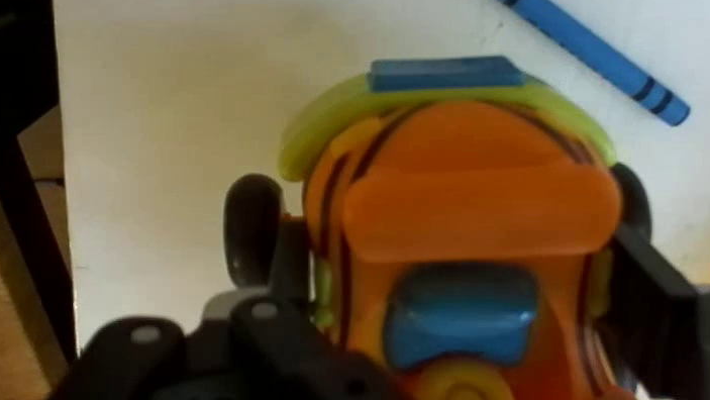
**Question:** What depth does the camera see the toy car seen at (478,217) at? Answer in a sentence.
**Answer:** Looking through the camera, the toy car seen at (478,217) is about 13.9 centimeters away.

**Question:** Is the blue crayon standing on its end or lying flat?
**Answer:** The blue crayon is lying flat on the white surface.

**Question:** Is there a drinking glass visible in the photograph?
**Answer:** No, there is not.

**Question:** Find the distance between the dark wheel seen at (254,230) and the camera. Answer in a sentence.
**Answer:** Seen from the camera, the dark wheel seen at (254,230) lies at a depth of 16.6 centimeters.

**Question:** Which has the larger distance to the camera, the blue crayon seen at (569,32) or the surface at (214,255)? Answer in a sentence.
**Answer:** Between the blue crayon seen at (569,32) and the surface at (214,255), the more distant from the lens is the surface at (214,255).

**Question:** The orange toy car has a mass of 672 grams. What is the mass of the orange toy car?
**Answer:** 672 grams

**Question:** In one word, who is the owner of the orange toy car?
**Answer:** Unknown

